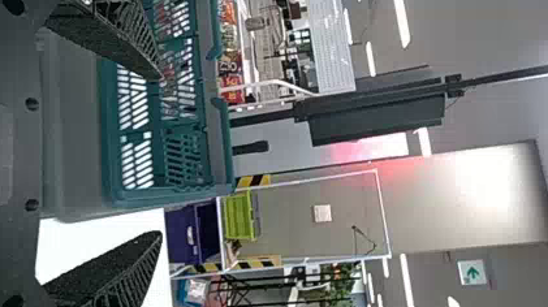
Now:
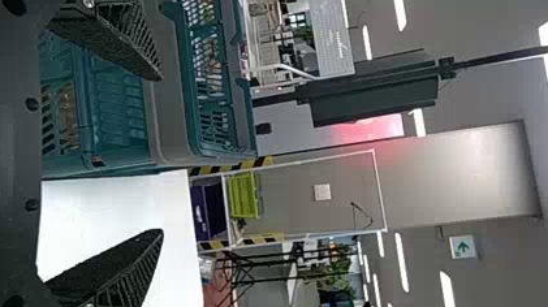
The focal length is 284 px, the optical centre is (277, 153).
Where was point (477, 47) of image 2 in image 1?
[483, 64]
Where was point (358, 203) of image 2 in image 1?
[359, 227]
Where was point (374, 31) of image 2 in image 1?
[377, 48]
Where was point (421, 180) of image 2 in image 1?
[426, 202]
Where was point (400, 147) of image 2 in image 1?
[404, 167]
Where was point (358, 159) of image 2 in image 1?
[360, 179]
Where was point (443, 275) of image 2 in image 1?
[451, 300]
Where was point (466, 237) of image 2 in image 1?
[476, 262]
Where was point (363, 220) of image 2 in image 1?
[365, 245]
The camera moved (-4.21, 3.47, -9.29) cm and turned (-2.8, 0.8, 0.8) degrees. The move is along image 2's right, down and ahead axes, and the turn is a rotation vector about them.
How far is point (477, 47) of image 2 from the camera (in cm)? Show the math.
In image 1: (483, 64)
Lens distortion: small
Without the rotation = (483, 64) rotated by (2.8, -0.8, -0.8) degrees = (479, 47)
Parallax in x = 479 - 477 = 2 px, too small to triangulate
Depth by eye ≈ 260.4 cm
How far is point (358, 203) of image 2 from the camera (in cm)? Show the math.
In image 1: (359, 227)
Lens distortion: small
Without the rotation = (359, 227) rotated by (2.8, -0.8, -0.8) degrees = (355, 211)
Parallax in y = 211 - 203 = 8 px, too small to triangulate
Depth by eye ≈ 224.4 cm
